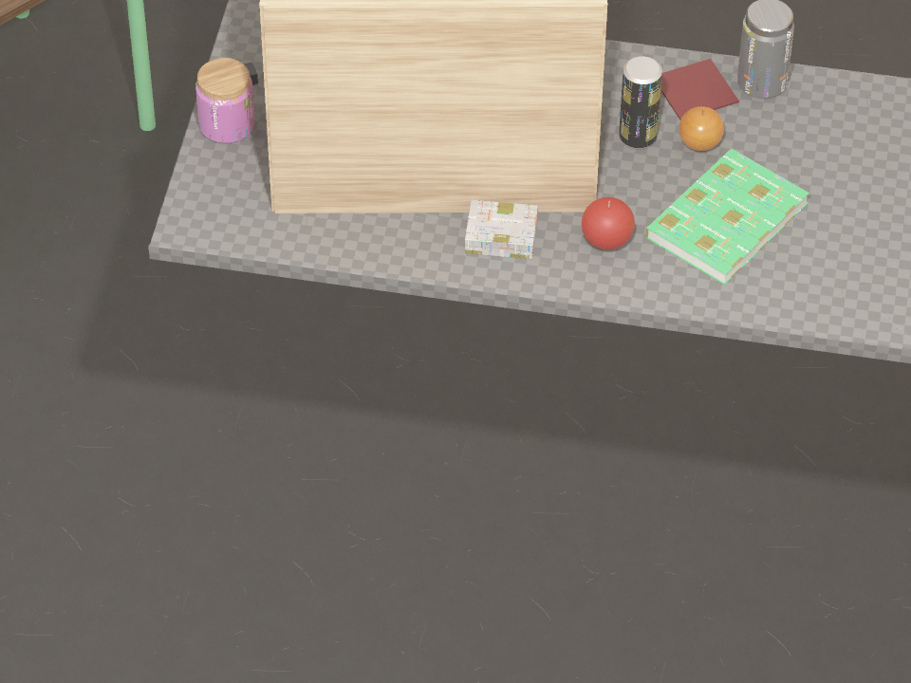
Q: I'd like the distance from the camera to point (827, 300). In cm, please. Tell me briefly.
A: The range from the camera to point (827, 300) is 409 centimeters.
Q: distance from the jar at pixel (225, 101) to the can at pixel (640, 101), in cm? Use a full sentence.
A: The vector from the jar at pixel (225, 101) to the can at pixel (640, 101) has a length of 57 centimeters.
Q: Distance of the book at pixel (727, 215) from the lens, in cm? Use a full sentence.
A: From the viewpoint of this photo, the book at pixel (727, 215) is 416 centimeters away.
Q: Seen from the camera, which is farther off, point (133, 284) or point (201, 122)? Use a full sentence.
A: Between point (201, 122) and point (133, 284), the one that lies farther from the camera is point (133, 284).
